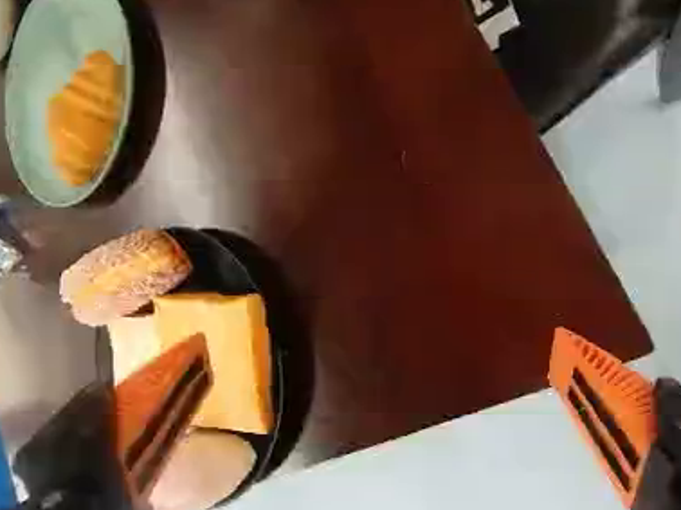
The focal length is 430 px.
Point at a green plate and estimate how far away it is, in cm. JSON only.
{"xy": [27, 114], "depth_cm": 52.4}
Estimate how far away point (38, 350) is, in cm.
54.0
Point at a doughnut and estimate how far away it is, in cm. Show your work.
Position in the image: (123, 278)
Endpoints: (71, 310), (176, 240)
Apparent size = sqrt((176 - 71)**2 + (310 - 240)**2) = 126 px
True size ~ 11.2 cm
Distance from the camera = focal length * true size / apparent size = 430 * 11.2 / 126 = 38.2 cm
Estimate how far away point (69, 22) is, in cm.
47.9
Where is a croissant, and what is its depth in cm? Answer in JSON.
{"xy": [87, 119], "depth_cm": 42.7}
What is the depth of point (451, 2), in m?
0.282
